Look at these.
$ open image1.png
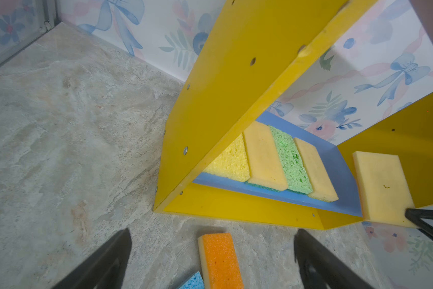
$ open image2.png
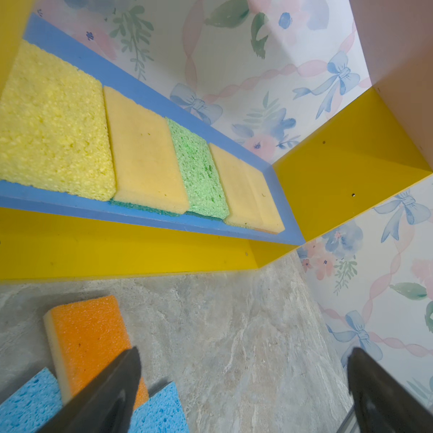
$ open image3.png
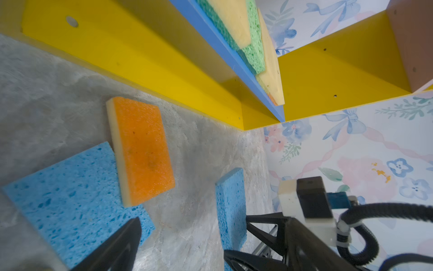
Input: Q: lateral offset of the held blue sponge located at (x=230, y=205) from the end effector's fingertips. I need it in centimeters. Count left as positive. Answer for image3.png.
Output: -2.6
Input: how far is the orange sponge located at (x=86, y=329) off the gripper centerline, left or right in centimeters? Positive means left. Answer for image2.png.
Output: 16.0
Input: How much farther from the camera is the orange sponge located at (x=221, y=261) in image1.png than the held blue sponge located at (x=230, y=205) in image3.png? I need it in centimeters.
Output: 7.8
